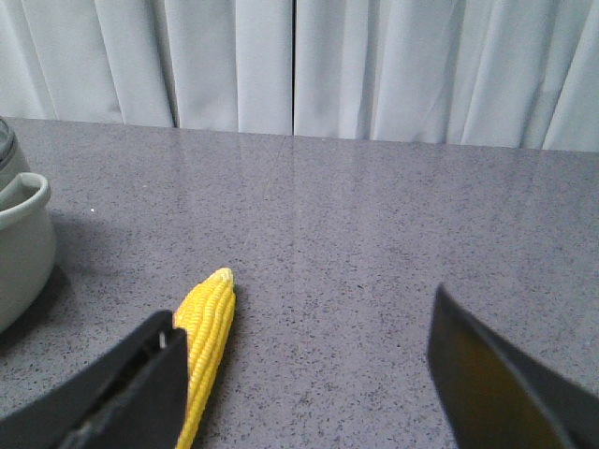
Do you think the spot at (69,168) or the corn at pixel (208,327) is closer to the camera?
the corn at pixel (208,327)

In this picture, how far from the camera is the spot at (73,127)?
75.3 centimeters

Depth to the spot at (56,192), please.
58.1 centimeters

